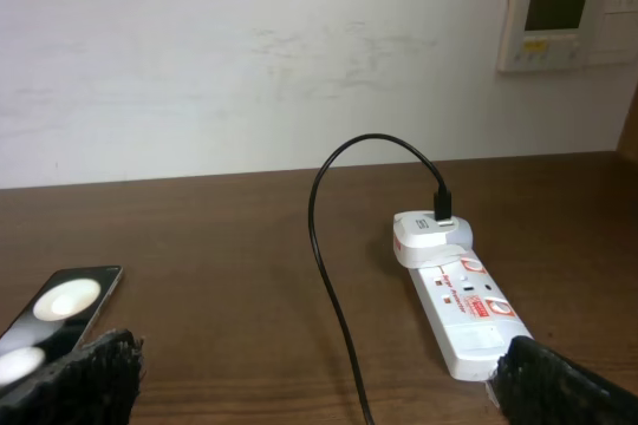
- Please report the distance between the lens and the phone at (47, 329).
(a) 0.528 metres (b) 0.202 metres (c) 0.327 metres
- c
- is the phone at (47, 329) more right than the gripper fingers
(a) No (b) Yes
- a
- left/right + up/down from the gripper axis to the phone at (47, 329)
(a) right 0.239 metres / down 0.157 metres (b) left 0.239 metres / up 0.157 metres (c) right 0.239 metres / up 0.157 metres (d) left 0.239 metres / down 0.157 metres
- d
